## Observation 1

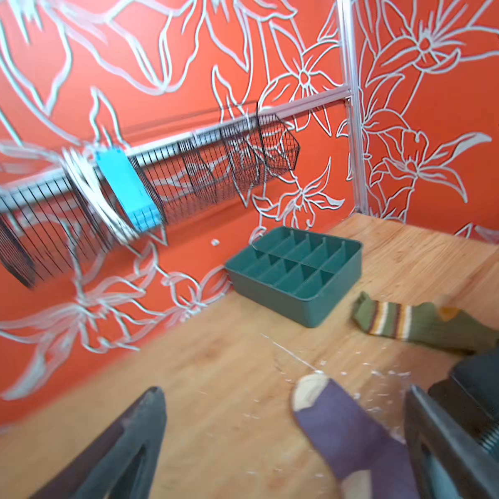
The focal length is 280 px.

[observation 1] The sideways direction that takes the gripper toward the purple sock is right.
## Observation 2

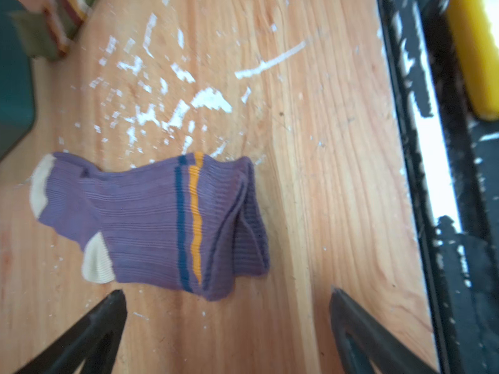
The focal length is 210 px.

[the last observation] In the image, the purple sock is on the left.
